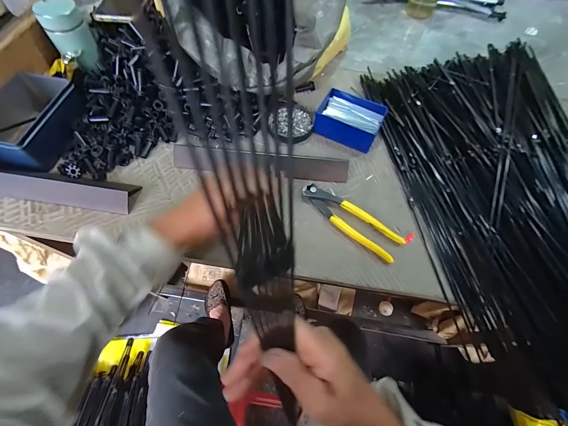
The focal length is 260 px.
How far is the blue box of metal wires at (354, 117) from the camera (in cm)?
47.1
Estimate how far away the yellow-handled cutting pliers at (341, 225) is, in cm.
38.9
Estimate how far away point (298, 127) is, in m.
0.470
